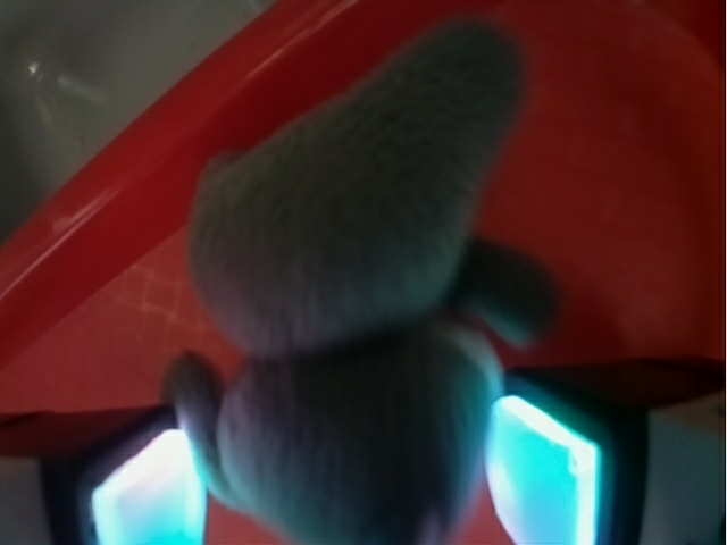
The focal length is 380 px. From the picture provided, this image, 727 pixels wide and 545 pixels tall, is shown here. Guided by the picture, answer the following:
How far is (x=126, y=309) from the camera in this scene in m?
0.094

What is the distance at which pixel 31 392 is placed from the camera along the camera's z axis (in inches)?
4.02

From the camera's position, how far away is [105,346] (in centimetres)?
9.6

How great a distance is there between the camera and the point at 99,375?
9.7cm

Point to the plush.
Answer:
[352,284]

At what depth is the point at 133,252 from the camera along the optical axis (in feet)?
0.303

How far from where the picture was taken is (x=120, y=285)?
0.094 metres

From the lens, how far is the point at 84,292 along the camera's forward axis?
9.5 centimetres

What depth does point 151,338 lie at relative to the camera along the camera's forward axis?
0.304 ft
